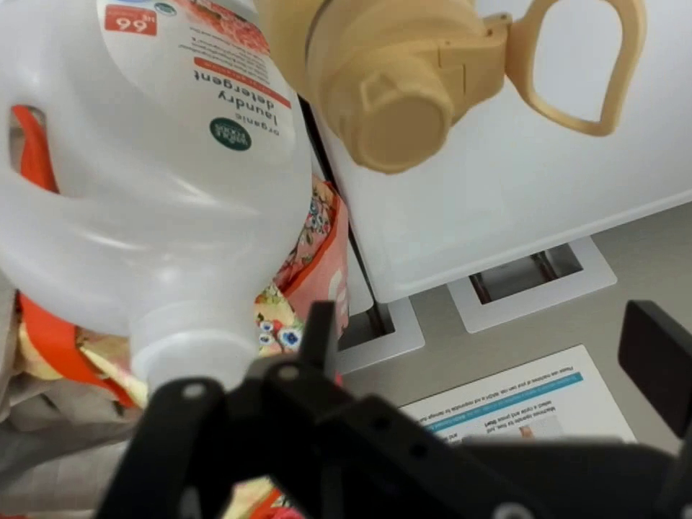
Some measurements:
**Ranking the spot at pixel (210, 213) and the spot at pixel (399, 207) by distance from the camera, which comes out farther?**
the spot at pixel (399, 207)

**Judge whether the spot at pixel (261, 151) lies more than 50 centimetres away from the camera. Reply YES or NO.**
NO

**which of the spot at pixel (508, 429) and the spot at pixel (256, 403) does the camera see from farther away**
the spot at pixel (508, 429)

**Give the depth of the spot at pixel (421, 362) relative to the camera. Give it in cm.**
90.8 centimetres

